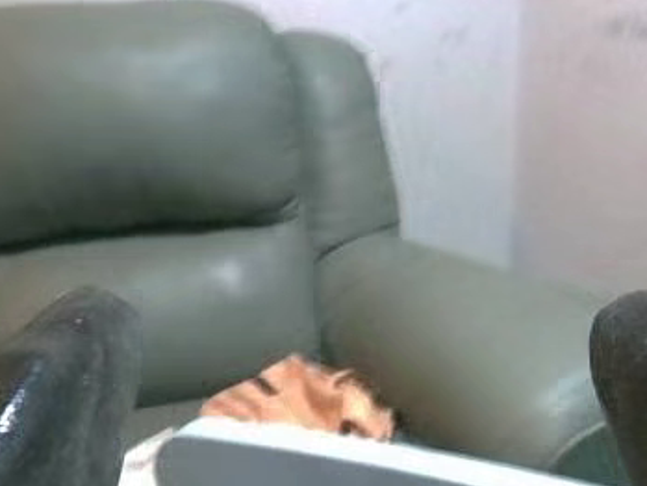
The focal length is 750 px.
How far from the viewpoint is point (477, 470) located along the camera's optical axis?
443mm

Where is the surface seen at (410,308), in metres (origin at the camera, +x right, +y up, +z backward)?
(0.107, -0.080, -0.913)

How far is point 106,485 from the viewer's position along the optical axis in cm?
8.7

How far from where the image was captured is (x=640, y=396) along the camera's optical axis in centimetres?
8.7

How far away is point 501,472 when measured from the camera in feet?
1.443

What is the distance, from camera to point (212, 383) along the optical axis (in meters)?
1.008

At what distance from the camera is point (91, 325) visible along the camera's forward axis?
0.085 meters

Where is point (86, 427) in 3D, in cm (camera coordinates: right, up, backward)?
(-2.5, -1.9, -7.8)

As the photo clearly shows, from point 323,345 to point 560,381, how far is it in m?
0.391

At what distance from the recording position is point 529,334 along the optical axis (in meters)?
0.810

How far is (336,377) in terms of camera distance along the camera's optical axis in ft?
3.045

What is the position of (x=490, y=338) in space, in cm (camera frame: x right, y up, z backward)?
(18.3, -10.5, -82.1)

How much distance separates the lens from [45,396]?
2.73 inches
